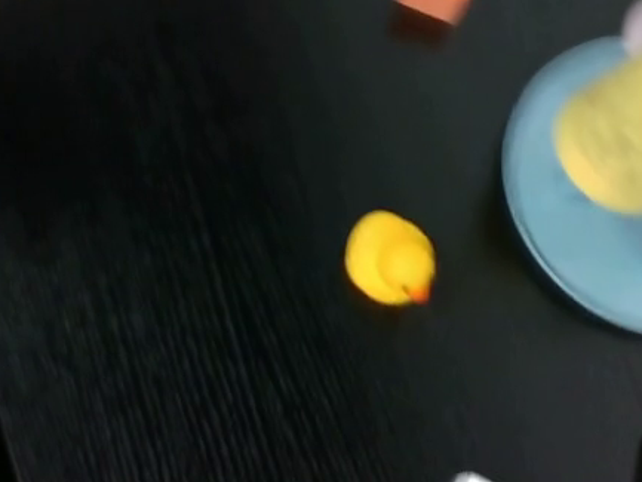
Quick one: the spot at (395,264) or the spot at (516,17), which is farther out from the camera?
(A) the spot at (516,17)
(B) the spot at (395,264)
(A)
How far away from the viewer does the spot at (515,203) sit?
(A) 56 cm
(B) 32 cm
(A)
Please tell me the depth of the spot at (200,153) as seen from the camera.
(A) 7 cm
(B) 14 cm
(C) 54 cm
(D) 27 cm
(C)
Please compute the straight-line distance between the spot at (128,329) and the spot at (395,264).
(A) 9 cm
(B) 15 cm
(B)
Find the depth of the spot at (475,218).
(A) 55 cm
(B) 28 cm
(A)
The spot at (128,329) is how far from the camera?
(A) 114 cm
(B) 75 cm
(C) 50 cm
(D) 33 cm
(C)
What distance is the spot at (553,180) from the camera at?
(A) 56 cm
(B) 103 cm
(A)
